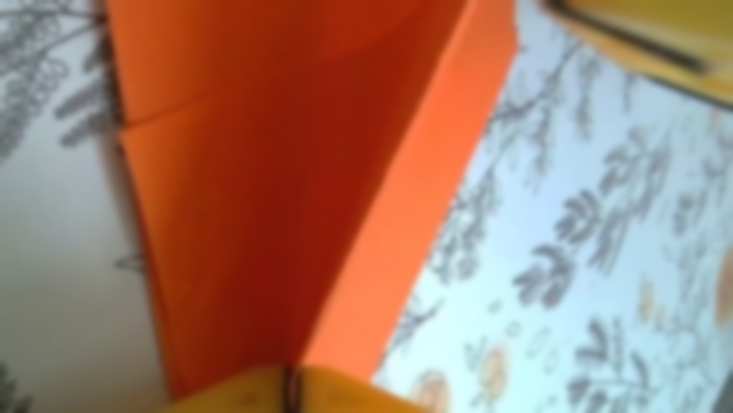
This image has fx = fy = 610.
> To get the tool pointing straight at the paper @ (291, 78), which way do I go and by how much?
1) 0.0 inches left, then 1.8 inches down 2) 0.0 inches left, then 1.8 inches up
2)
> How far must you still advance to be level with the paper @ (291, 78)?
0.7 inches.
